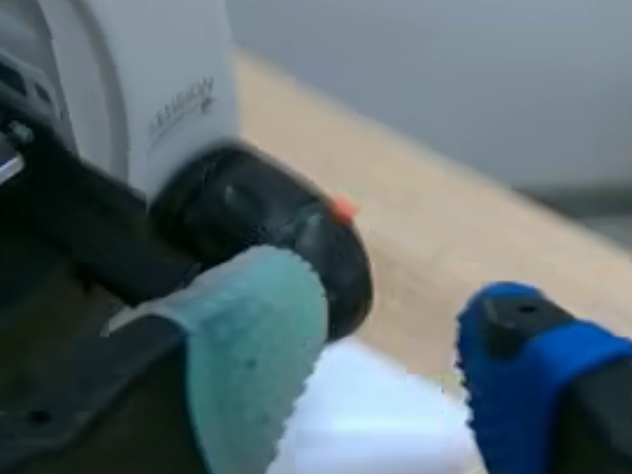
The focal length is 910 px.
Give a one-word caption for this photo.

Gripper

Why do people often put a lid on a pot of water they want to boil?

It traps heat, so the water boils sooner.

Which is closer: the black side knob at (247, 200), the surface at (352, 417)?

the black side knob at (247, 200)

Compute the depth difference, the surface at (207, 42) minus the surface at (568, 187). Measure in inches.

-48.5 inches

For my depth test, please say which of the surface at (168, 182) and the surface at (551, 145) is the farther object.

the surface at (551, 145)

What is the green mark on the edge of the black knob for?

The mark is orange-red, not green; its purpose isn't clear.

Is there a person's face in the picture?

No, there's no face in view.

